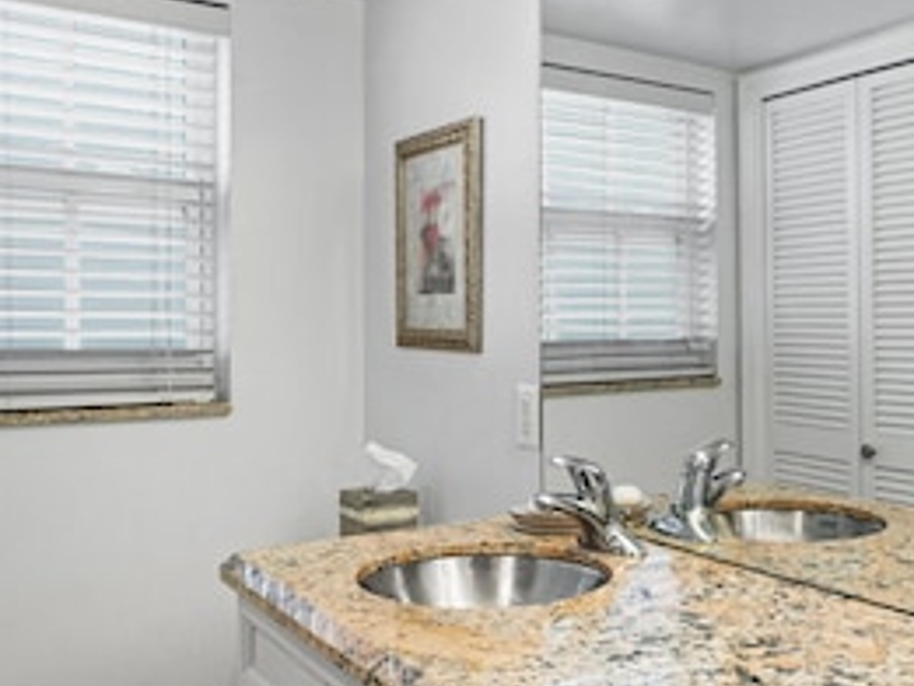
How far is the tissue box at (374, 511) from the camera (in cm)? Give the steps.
Endpoints: (337, 513), (421, 505)
Actual span ≈ 20.3 cm
Apparent span = √((421 − 337)² + (513 − 505)²) = 84 px
Focal length ≈ 1050 px
Distance = focal length × actual span / apparent span = 1050 × 20.3 / 84 = 253.8 cm
